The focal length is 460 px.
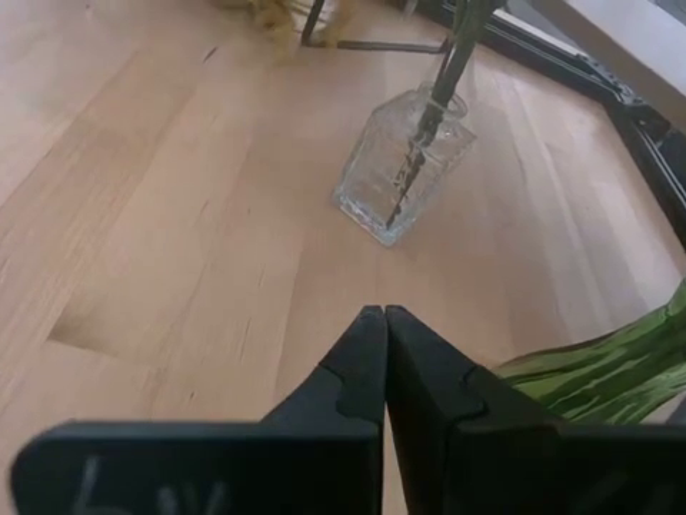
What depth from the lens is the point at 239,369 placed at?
0.669 feet

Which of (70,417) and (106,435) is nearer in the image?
(106,435)

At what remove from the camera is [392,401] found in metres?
0.091

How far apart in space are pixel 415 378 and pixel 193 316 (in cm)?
15.6

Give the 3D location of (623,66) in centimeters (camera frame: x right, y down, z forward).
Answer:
(13.5, -9.2, 22.3)

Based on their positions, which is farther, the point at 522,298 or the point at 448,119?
the point at 522,298

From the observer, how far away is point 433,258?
11.90 inches

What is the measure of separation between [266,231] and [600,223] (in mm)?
323

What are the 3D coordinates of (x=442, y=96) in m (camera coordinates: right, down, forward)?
(0.054, -0.087, 0.252)

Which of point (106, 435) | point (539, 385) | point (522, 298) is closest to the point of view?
point (106, 435)

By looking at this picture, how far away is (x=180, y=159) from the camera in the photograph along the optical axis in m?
0.265

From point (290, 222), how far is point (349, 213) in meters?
0.042

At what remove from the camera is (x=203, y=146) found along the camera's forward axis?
27.9 centimetres

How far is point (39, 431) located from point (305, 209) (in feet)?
0.567

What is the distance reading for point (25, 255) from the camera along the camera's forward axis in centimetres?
19.5

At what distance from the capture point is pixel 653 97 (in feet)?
0.715

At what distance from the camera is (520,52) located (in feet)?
1.966
